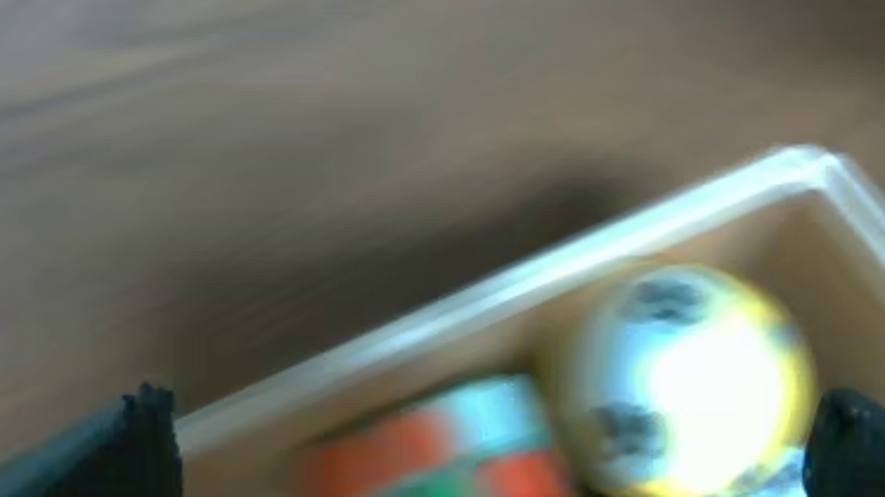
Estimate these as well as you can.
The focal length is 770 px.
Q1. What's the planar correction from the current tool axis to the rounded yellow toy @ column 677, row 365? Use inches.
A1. 1.9 inches to the right, 2.1 inches down

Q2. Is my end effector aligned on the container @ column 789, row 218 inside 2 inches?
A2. No

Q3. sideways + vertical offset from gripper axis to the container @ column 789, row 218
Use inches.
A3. 3.5 inches to the right, 1.5 inches down

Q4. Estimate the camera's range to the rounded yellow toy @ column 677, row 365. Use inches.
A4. 7.3 inches

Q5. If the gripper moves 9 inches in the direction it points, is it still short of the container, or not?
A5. No

